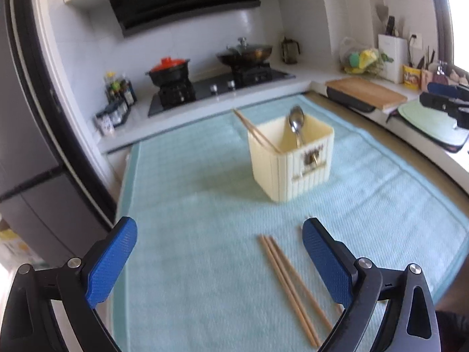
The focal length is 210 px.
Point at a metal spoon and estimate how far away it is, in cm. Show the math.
Pixel: (296, 117)
Edge pixels: (296, 105), (296, 141)
Apparent span = 141 - 105 = 36 px
Actual span ~ 8.4 cm
Depth = focal length * actual span / apparent span = 210 * 8.4 / 36 = 49.0 cm
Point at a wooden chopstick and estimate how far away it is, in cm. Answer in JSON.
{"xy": [263, 240], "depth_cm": 35.6}
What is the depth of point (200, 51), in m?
1.208
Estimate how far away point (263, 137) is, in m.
0.439
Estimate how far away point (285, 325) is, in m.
0.219
